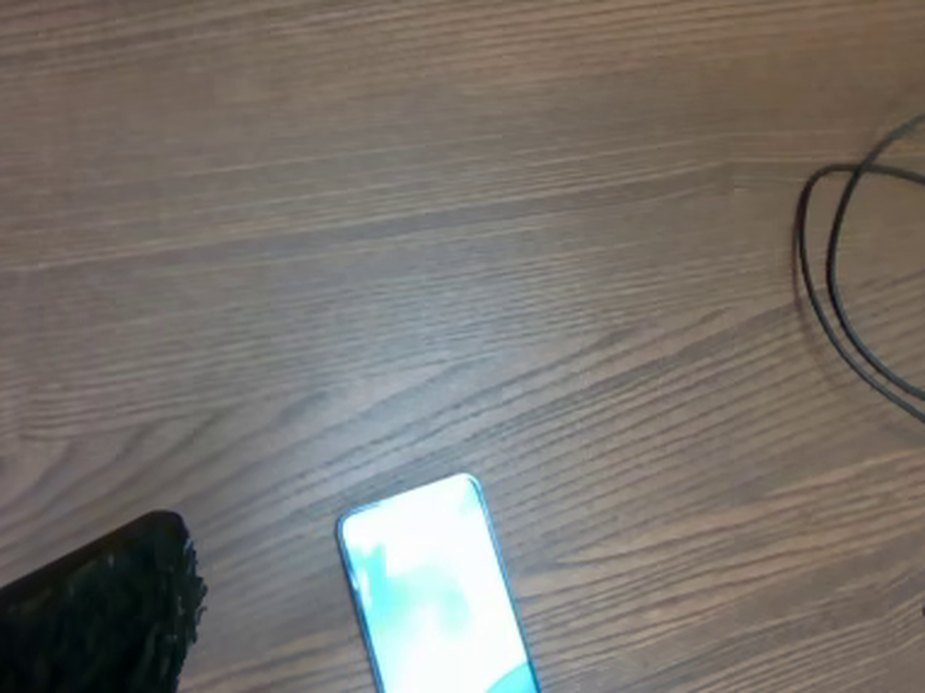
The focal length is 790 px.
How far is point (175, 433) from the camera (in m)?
0.393
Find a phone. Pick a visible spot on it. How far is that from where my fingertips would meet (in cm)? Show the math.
Where the fingertips would meet: at (574, 557), depth ≈ 9.5 cm
Phone: at (416, 539), depth ≈ 40.9 cm
Ahead = object depth - fingertip depth = 40.9 - 9.5 = 31.4 cm
Right of the fingertips ≈ -8.5 cm
Down from the fingertips ≈ 10.2 cm
Distance = √(ahead² + right² + down²) = √(31.4² + (-8.5)² + 10.2²) = 34.1 cm
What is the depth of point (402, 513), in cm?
41.1
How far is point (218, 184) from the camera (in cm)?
44.0
